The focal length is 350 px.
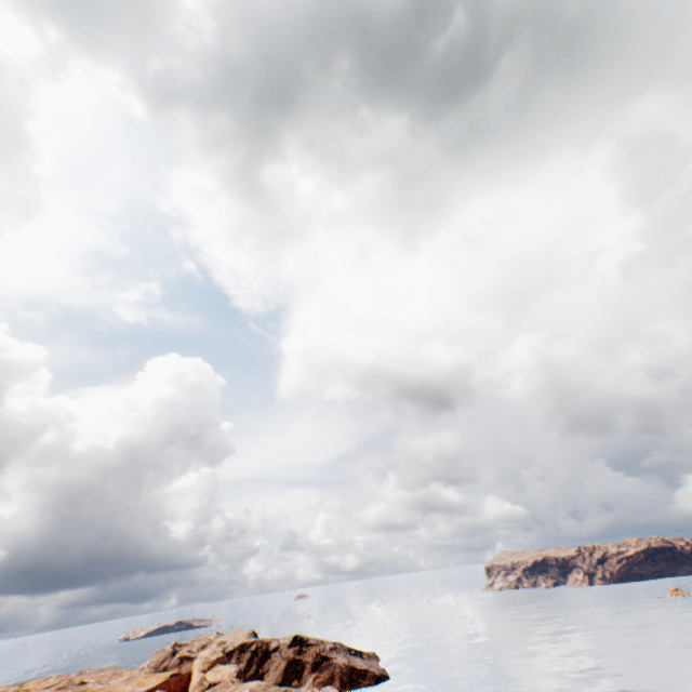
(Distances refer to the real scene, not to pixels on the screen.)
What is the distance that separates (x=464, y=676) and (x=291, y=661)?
120ft

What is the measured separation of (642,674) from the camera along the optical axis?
2376 inches

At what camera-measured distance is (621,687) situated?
56594 millimetres

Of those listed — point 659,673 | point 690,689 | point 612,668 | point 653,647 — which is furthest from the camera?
point 653,647

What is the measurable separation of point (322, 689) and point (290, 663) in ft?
116

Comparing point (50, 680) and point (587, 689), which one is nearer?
point (587, 689)

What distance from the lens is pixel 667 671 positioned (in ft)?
196

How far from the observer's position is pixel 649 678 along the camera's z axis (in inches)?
2299

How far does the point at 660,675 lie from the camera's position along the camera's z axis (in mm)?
59031

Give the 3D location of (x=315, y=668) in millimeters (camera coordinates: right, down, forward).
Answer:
(-6663, 69786, 74812)

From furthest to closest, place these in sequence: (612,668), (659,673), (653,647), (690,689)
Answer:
(653,647), (612,668), (659,673), (690,689)

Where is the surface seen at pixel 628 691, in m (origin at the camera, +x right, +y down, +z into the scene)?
(44.82, 54.76, 54.84)

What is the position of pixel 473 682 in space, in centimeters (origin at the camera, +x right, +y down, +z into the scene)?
(2446, 6486, 6662)

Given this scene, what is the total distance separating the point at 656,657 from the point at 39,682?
11488 cm

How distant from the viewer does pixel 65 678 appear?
6334 cm

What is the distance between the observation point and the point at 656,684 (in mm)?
55781

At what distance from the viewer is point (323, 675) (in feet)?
242

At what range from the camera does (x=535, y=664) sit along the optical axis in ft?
235

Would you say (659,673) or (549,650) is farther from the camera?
(549,650)

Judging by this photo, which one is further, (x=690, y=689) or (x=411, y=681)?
(x=411, y=681)

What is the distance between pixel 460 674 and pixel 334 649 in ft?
90.2

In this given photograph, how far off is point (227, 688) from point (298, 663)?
26.9 meters

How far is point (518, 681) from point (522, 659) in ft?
47.3
